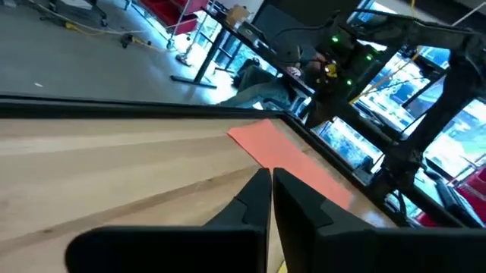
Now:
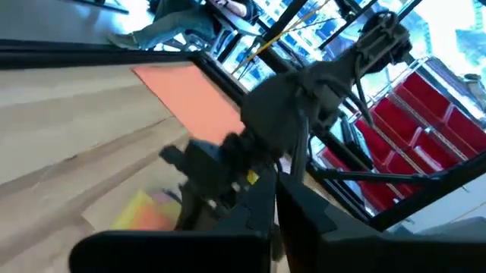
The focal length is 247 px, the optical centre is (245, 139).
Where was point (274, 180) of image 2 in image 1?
on the gripper
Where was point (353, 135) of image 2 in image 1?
[455, 198]
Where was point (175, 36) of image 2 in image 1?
[254, 105]
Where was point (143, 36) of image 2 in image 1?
[227, 105]
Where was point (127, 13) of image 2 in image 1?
[216, 88]
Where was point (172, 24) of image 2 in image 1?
[253, 94]
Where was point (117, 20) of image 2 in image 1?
[207, 94]
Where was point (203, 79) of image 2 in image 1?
[290, 134]
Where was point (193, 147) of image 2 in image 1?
moved
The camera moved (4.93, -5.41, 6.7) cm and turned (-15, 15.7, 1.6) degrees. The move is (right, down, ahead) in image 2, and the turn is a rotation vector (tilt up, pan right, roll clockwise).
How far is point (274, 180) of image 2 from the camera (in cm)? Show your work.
Match in image 1: it moves with the camera, so can't triangulate
Depth by eye ≈ 8.9 cm
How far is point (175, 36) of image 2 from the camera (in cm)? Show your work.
Match in image 1: (254, 105)
Lens distortion: small
Corrected for the turn = (254, 105) rotated by (15, -15.7, -1.6) degrees = (181, 33)
Shift in x = 181 - 175 = 6 px, too small to triangulate
Depth by eye ≈ 242.1 cm
